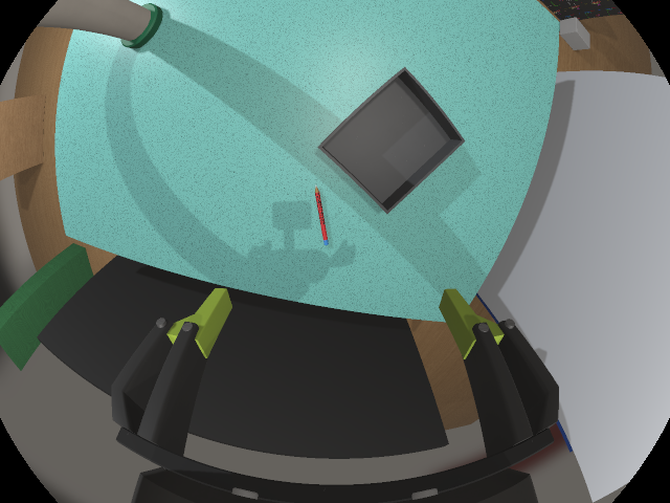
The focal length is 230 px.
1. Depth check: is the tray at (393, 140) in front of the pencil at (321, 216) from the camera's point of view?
Yes.
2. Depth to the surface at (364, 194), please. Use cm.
34.3 cm.
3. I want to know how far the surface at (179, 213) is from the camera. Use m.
0.340 m.
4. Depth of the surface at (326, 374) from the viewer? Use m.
0.508 m.
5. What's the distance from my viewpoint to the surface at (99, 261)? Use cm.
140.9 cm.
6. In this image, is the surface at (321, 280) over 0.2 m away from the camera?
Yes.
